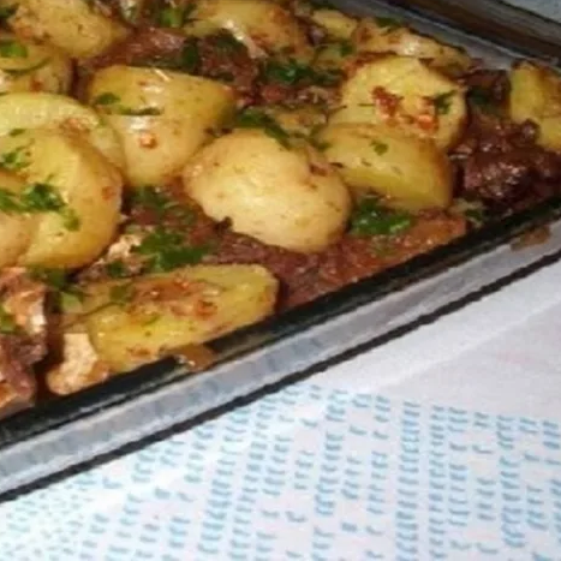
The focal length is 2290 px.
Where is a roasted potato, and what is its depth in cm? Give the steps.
Pixel: (171, 310)
Endpoints: (67, 329), (279, 285)
Apparent span = √((279 - 67)² + (329 - 285)²) = 217 px
True span ≈ 6.2 cm
Distance from the camera = focal length · true span / apparent span = 2290 · 6.2 / 217 = 65.4 cm
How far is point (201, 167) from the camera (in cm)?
73.3
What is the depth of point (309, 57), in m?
0.845
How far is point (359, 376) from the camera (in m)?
0.702
